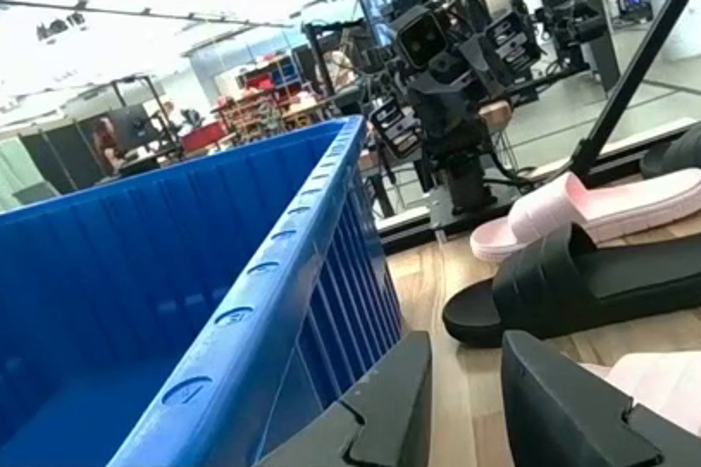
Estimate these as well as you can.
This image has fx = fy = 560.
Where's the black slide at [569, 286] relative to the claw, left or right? right
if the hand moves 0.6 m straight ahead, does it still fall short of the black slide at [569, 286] No
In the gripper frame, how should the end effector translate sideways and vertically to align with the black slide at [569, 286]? 0.099 m right, 0.108 m down
